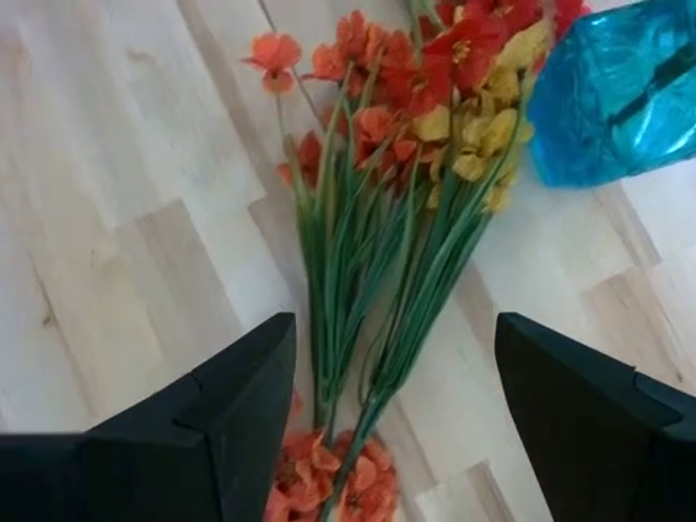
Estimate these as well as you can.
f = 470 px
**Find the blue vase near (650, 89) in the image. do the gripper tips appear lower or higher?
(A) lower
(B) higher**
(A) lower

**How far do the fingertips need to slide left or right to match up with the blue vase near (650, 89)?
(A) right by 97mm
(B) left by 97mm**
(A) right by 97mm

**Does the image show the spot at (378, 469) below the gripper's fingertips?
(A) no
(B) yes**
(B) yes

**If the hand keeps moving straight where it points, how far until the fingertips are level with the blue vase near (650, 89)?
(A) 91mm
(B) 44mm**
(A) 91mm

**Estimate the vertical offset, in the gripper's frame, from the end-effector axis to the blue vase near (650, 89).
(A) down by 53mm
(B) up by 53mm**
(B) up by 53mm

